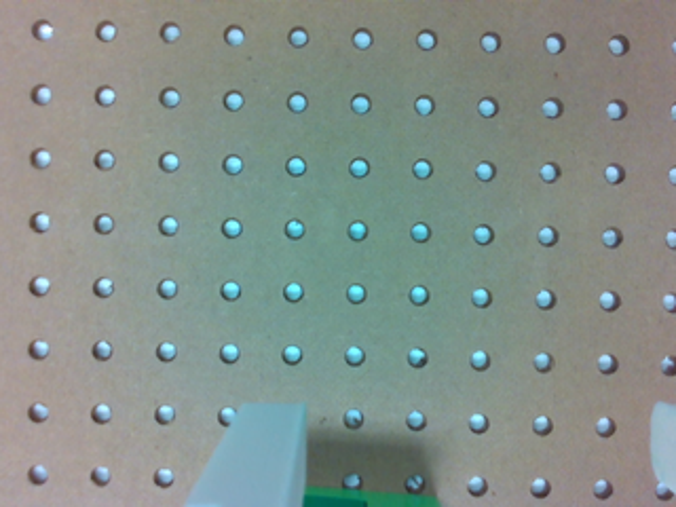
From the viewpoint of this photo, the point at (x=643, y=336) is twenty-six centimetres away.
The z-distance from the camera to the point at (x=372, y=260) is twenty-six centimetres.
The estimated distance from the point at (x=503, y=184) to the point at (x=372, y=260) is six centimetres.
